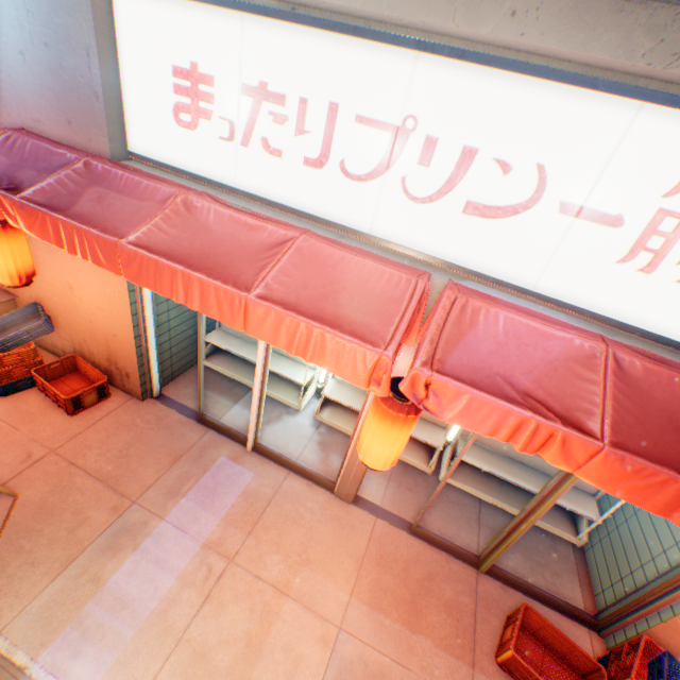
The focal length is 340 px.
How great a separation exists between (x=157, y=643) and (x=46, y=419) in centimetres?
365

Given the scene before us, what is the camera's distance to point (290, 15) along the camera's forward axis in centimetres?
275

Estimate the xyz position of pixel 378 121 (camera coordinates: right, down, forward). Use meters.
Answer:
(0.33, -1.83, 2.85)

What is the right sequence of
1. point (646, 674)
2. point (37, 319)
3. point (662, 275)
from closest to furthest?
point (662, 275) < point (646, 674) < point (37, 319)

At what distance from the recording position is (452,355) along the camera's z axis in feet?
8.45

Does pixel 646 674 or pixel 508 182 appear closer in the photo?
pixel 508 182

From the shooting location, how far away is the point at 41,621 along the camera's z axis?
11.1ft

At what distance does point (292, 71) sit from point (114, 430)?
5369mm

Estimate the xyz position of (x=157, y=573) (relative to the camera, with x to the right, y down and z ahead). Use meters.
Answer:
(-2.10, 2.69, 3.92)

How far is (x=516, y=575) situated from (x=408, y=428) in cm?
347

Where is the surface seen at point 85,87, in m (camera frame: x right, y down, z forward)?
(-2.62, -2.59, 3.50)

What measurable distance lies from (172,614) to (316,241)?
4.20m

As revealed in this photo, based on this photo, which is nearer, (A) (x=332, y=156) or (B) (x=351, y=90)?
(B) (x=351, y=90)

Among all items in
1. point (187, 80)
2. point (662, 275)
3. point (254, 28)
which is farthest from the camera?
point (187, 80)

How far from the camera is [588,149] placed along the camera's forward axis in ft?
8.00

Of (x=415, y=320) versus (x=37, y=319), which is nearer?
(x=415, y=320)

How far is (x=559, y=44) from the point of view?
210cm

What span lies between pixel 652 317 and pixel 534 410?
55.6 inches

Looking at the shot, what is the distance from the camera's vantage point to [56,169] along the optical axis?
3.65 meters

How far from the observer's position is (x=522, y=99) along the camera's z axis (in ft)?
8.04

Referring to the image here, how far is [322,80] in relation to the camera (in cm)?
287

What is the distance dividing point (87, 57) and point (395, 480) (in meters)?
6.57

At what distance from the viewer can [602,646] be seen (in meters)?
4.33
